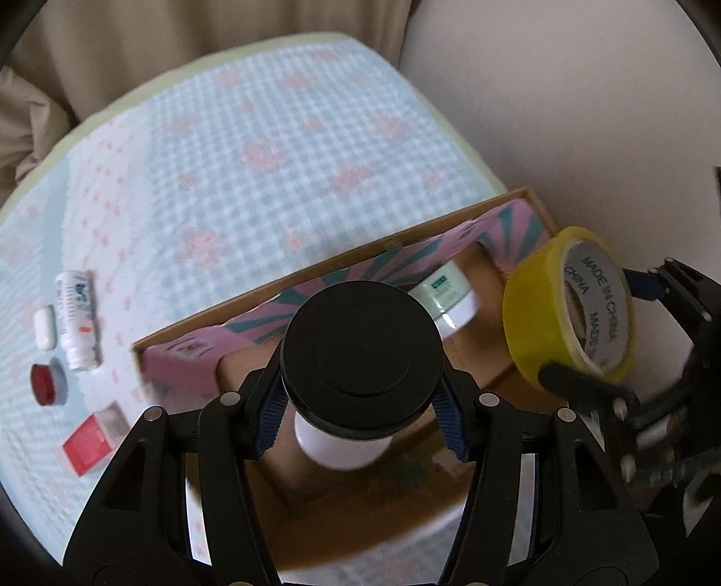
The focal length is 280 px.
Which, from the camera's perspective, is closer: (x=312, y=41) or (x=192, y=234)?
(x=192, y=234)

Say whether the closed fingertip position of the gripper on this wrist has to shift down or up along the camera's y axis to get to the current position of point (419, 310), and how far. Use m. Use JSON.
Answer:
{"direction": "up", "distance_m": 0.023}

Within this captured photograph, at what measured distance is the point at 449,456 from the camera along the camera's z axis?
16.5 cm

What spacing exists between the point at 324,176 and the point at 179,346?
21.6cm

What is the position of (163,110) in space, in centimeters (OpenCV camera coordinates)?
(-29.9, -25.2, 28.3)

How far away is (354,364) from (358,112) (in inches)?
13.33

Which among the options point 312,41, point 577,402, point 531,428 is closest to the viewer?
point 531,428

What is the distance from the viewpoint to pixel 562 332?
0.10 metres

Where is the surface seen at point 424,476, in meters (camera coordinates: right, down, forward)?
(0.045, 0.142, 0.156)

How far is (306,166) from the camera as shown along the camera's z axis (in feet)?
0.92

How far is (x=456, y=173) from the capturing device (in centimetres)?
29.8

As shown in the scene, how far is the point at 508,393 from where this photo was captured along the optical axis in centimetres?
20.5

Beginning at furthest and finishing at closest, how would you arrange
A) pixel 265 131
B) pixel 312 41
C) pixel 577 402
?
pixel 312 41 → pixel 265 131 → pixel 577 402

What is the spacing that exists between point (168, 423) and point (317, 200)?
0.24 m

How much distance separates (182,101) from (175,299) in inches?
12.22

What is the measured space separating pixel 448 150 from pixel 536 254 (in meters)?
0.23

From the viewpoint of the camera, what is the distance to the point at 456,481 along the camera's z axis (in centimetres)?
13.7

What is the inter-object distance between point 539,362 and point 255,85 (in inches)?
17.78

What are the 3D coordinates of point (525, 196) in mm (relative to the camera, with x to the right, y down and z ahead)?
(137, -67, 195)

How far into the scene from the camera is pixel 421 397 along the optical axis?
0.08 metres

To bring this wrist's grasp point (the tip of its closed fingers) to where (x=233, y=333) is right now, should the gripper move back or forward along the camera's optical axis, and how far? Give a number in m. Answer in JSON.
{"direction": "forward", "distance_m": 0.038}

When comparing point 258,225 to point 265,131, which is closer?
point 258,225

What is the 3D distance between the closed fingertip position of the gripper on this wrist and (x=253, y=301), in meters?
0.07

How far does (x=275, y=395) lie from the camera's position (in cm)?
8.6

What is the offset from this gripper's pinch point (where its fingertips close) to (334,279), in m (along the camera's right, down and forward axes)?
(-0.016, -0.033, 0.042)

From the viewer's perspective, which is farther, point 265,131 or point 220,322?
point 265,131

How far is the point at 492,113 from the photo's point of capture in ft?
1.43
